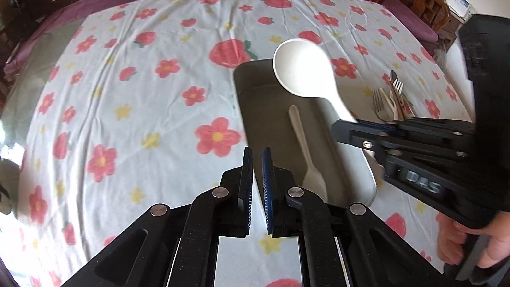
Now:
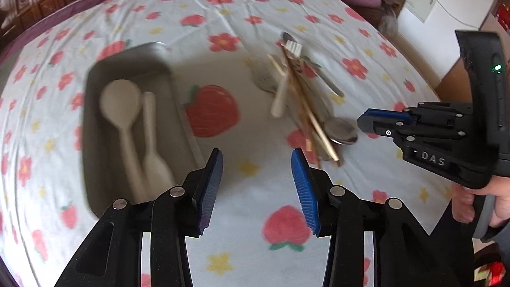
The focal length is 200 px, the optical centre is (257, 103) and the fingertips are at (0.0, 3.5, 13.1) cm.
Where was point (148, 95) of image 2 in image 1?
[294, 109]
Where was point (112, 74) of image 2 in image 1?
[251, 78]
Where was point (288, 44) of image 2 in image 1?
[394, 82]
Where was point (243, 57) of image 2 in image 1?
[363, 86]
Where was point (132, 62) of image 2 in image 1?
[270, 70]
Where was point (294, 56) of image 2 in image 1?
[398, 93]
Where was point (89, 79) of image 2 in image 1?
[235, 78]
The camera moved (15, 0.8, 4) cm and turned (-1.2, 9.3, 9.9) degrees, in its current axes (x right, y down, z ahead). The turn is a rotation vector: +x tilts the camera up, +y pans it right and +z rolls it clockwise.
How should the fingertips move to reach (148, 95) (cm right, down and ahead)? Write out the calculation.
Match in image 1: (294, 109)
Lens distortion: too large to triangulate
Depth by eye ≈ 23.4 cm
Right of the camera ≈ -14.3 cm
Down from the camera ≈ -1.1 cm
Offset = (right, down, depth) - fingertips = (-14.3, -1.1, 23.4) - (0.0, 3.5, 13.1) = (-14.3, -4.6, 10.3) cm
Is that point where the fingertips would close? no
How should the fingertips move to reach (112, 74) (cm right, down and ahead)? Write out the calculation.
Match in image 1: (251, 78)
Lens distortion: too large to triangulate
Depth by eye ≈ 22.5 cm
Right of the camera ≈ -20.6 cm
Down from the camera ≈ -4.1 cm
Offset = (right, down, depth) - fingertips = (-20.6, -4.1, 22.5) - (0.0, 3.5, 13.1) = (-20.6, -7.6, 9.4) cm
Is that point where the fingertips would close? no
